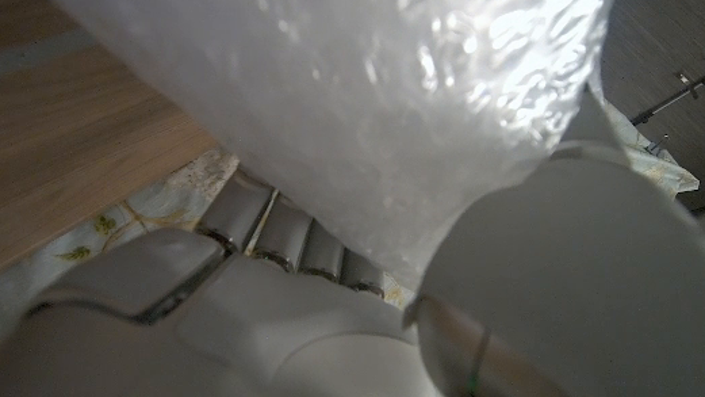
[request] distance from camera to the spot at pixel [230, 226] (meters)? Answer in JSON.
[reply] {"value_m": 0.090}
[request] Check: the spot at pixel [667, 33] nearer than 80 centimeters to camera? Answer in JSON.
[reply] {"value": false}
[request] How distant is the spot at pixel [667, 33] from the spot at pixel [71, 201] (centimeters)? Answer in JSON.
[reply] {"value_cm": 248.2}
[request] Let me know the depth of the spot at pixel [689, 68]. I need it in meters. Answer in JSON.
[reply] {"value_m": 1.671}
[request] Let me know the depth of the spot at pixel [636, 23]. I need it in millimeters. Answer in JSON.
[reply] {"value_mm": 1668}
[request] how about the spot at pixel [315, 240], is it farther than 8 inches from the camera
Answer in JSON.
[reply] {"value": false}
